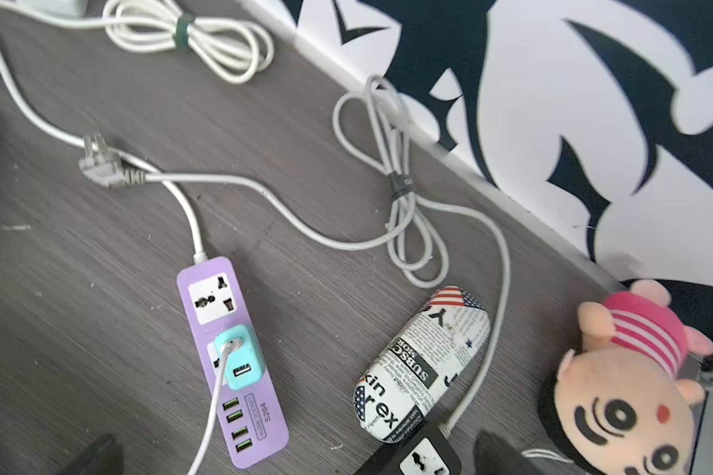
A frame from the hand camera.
**Question:** After rotating the picture a whole turn, is the plugged teal adapter at (235, 360) on the left or right of the pink plush toy at (620, 410)?
**Answer:** Left.

**Question:** In a list sorted by decreasing x-coordinate, would an object exactly at the image centre come after or before the plugged teal adapter at (235, 360)?
**Answer:** Before.

